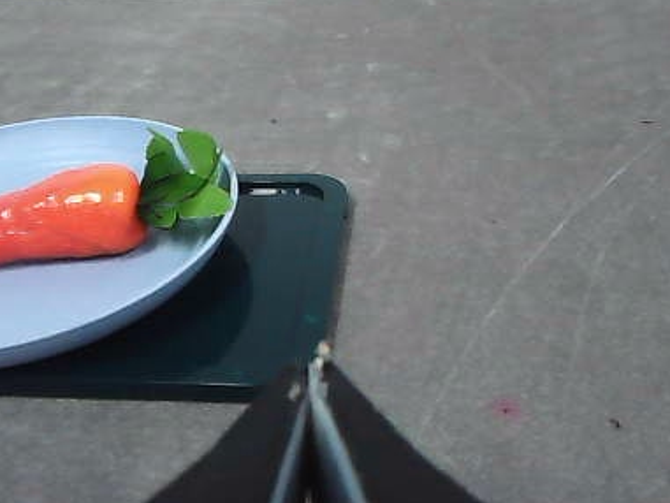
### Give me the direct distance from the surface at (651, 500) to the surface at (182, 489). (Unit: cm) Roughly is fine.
21

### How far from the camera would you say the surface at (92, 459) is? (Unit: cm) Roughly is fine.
28

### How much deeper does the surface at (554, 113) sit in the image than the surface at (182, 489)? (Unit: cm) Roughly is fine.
41

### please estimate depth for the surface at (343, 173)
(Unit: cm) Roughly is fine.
44

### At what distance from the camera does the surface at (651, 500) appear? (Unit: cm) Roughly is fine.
26

